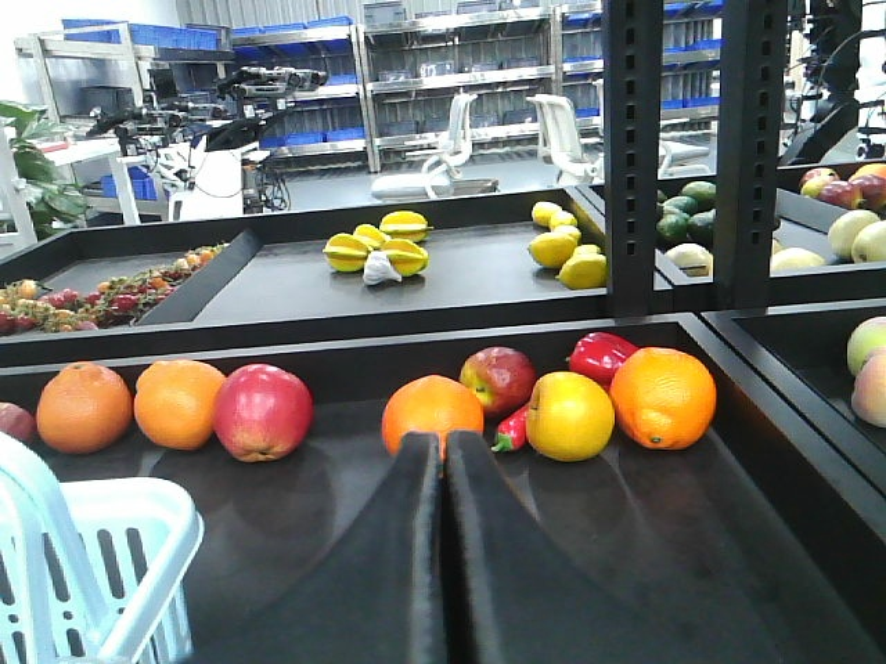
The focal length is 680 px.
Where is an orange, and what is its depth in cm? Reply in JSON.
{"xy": [662, 390], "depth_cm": 61.7}
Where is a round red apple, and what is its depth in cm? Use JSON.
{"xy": [20, 421], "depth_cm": 72.8}
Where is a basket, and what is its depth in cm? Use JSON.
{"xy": [118, 594], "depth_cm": 40.1}
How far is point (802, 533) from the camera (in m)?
0.514
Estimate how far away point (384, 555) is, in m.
0.078
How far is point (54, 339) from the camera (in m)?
0.898
